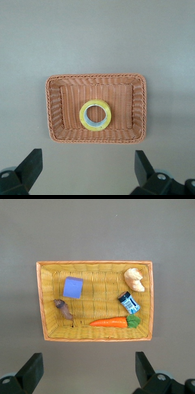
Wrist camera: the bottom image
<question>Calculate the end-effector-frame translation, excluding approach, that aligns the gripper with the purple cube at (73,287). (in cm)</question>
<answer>Just 7.5 cm left and 5.1 cm up.</answer>
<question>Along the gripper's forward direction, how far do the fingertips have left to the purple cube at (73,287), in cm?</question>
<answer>That'd be 38.2 cm.</answer>
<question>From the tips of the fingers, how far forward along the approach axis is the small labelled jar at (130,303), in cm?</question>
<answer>Roughly 40.1 cm.</answer>
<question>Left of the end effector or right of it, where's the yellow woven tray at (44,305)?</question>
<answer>Left.</answer>
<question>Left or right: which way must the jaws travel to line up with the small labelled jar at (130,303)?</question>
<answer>right</answer>
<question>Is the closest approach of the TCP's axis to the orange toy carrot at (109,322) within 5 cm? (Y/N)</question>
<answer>N</answer>
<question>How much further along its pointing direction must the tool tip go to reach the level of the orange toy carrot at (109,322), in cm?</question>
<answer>Close to 42.7 cm.</answer>
